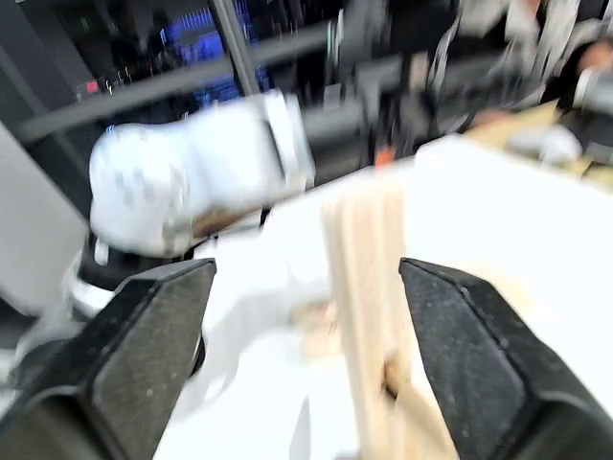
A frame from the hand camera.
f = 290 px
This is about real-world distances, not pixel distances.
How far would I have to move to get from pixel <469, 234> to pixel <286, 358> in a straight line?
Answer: about 296mm
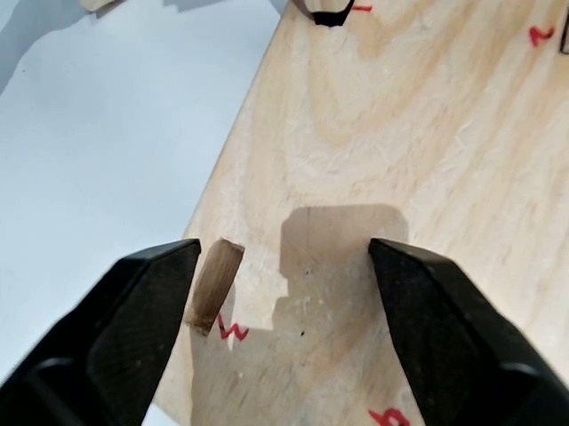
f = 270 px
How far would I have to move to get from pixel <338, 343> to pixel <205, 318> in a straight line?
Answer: about 53mm
